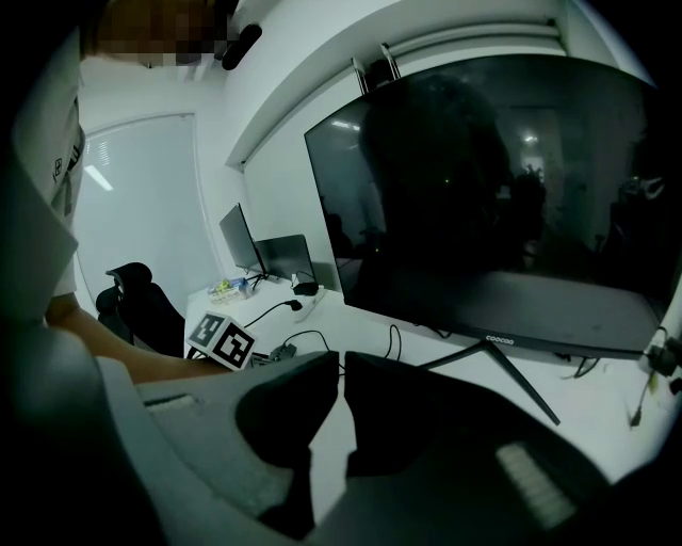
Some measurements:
> Depth order question: does pixel (276, 214) come after pixel (368, 142) going away from the camera? Return a boolean.
True
> What's the distance to pixel (395, 343) from the camera position, in inches?
13.8 inches.
> Pixel (212, 230) vs pixel (321, 141): is the first one nearer the camera? Return a boolean.
False
> distance camera pixel (263, 147)
I need it in inches.
36.8 inches.
> Find the distance between pixel (203, 188) and the camera. I need it in inches.
41.1 inches.
